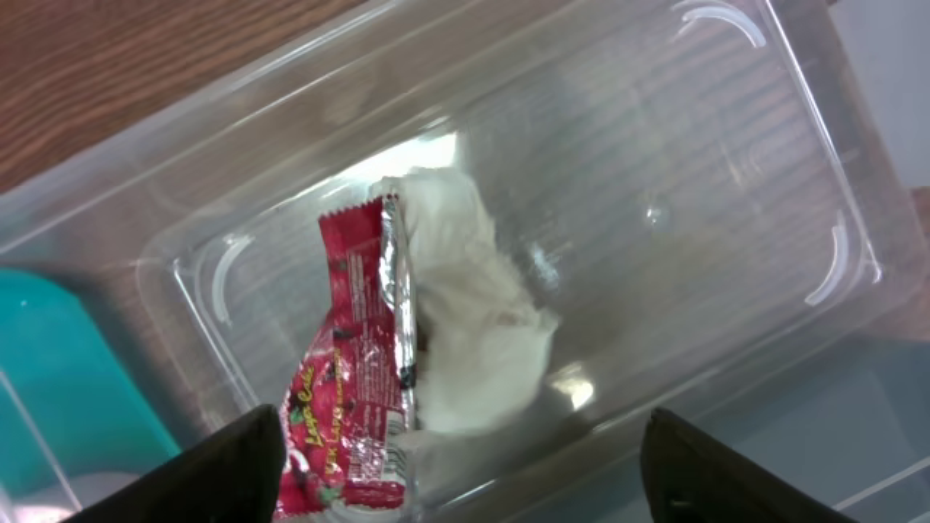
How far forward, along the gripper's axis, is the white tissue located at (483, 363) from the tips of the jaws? 7.3 cm
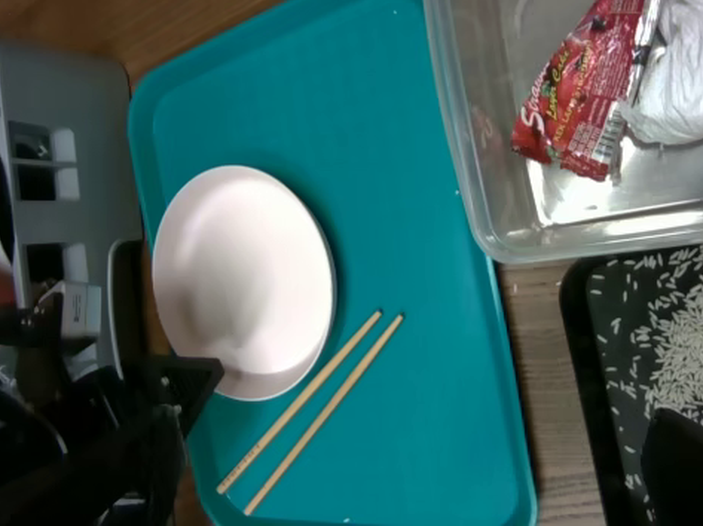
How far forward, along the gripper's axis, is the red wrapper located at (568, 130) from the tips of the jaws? 20.6 cm
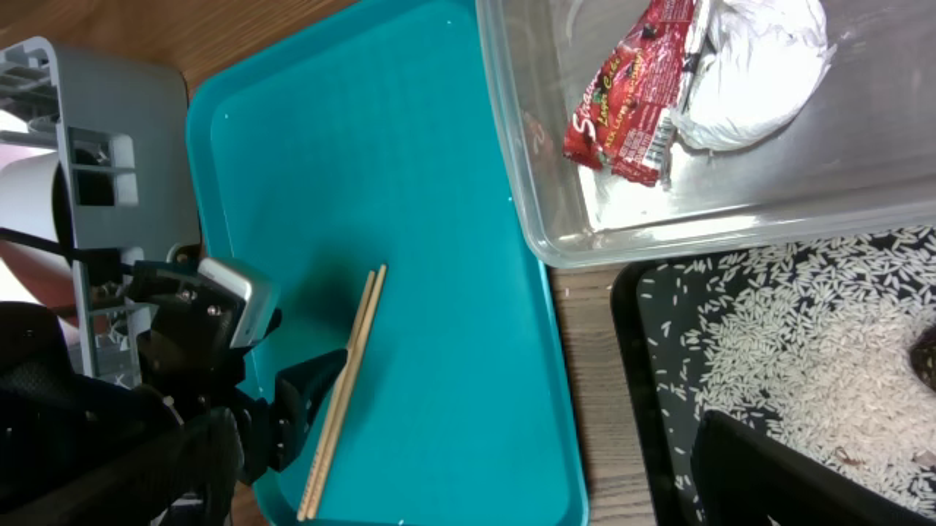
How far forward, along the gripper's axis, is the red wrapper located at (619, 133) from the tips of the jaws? 20.6 cm
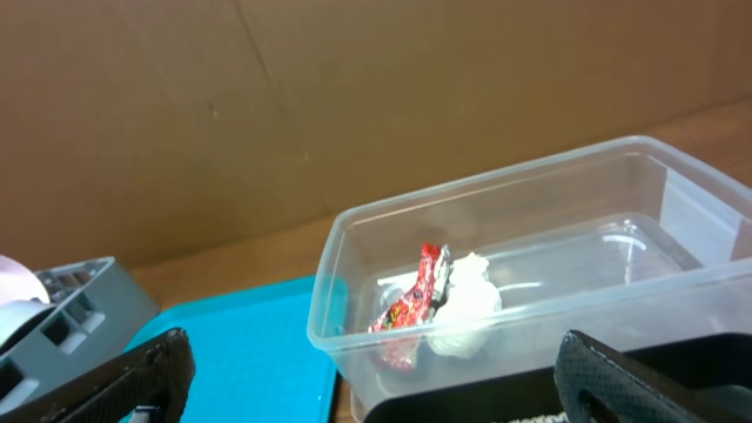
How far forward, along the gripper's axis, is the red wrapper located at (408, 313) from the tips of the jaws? 22.4 cm
